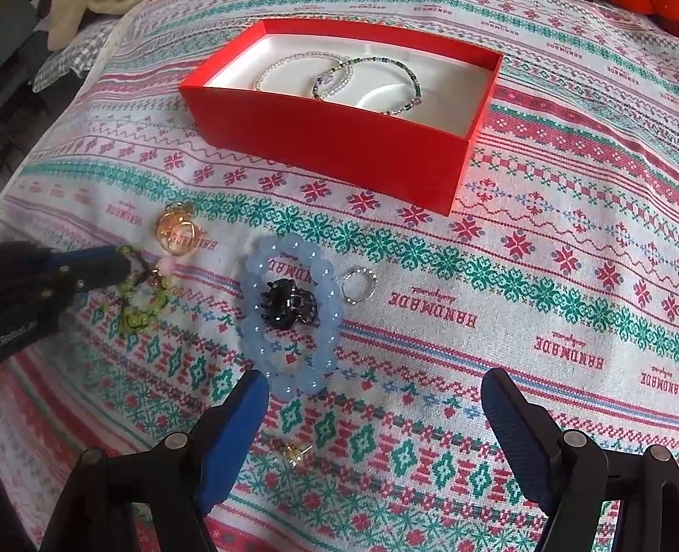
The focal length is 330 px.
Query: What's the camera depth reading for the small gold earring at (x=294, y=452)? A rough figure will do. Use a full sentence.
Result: The small gold earring at (x=294, y=452) appears at a camera distance of 13 cm.
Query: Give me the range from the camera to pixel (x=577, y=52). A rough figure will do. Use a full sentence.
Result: The distance between the lens and pixel (x=577, y=52) is 21 cm.
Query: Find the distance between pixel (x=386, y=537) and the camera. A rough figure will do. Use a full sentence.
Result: The depth of pixel (x=386, y=537) is 10 cm.
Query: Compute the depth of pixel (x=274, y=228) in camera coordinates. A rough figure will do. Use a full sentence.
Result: Pixel (x=274, y=228) is at a depth of 17 cm.
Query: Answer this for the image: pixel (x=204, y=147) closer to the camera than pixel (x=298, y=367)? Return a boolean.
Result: False
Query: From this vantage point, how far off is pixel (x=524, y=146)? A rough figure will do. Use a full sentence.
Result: The distance from the camera to pixel (x=524, y=146) is 18 cm.
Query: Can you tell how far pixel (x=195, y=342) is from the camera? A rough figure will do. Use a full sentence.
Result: Relative to the camera, pixel (x=195, y=342) sits at a depth of 15 cm.
